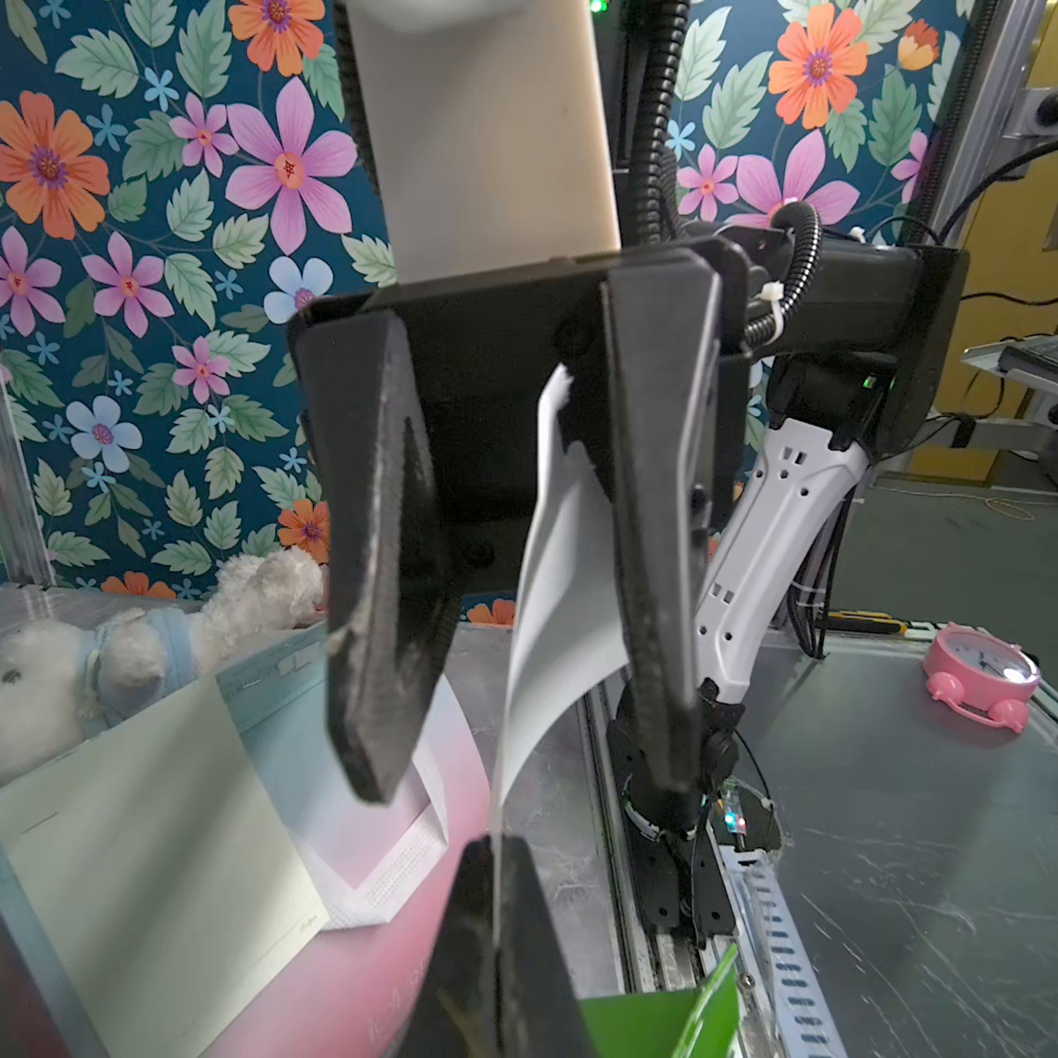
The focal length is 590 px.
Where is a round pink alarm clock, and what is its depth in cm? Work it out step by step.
Pixel: (984, 677)
Edge pixels: (964, 717), (996, 638)
Apparent size = sqrt((996 - 964)^2 + (717 - 638)^2) = 85 px
Physical size: about 10.6 cm
Depth = focal length * physical size / apparent size = 590 * 10.6 / 85 = 73.6 cm
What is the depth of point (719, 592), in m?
0.433
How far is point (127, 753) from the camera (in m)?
0.253
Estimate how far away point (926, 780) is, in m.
0.596
